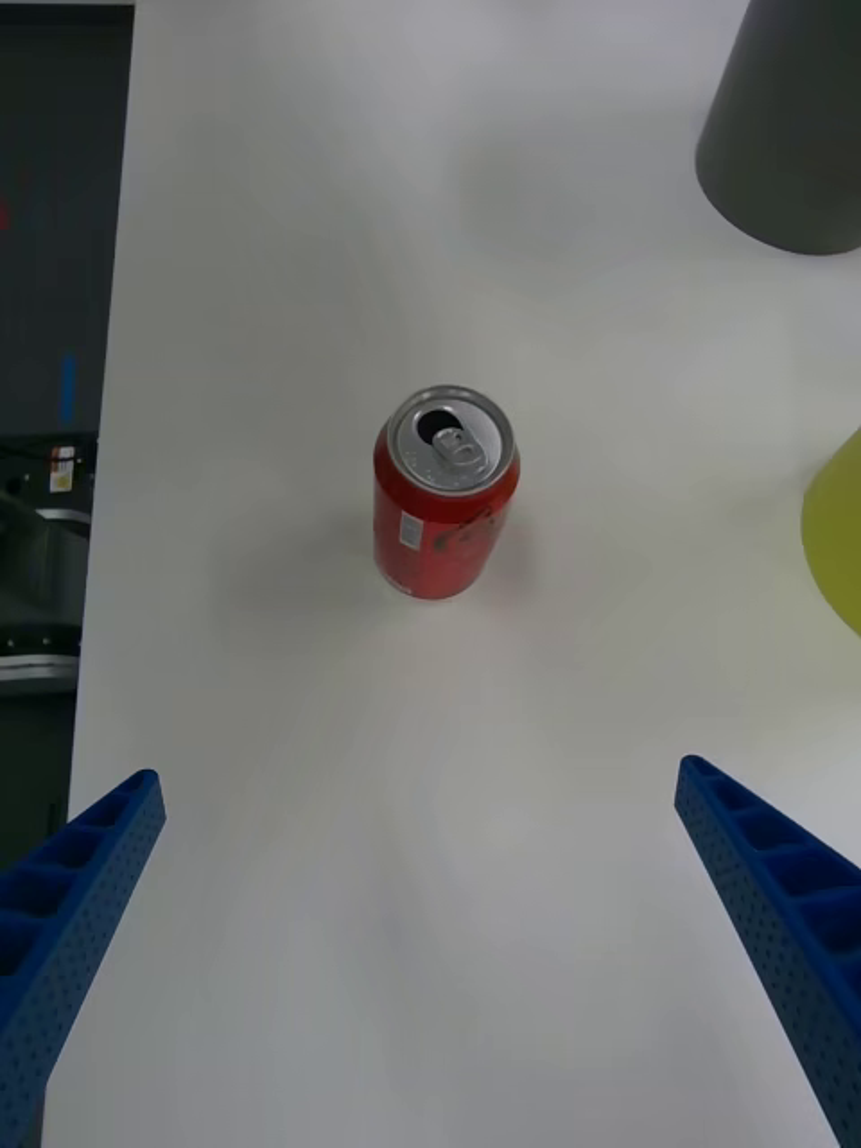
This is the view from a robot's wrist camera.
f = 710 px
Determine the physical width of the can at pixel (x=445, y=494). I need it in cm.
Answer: 6.2
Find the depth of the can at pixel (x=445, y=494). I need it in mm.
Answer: 296
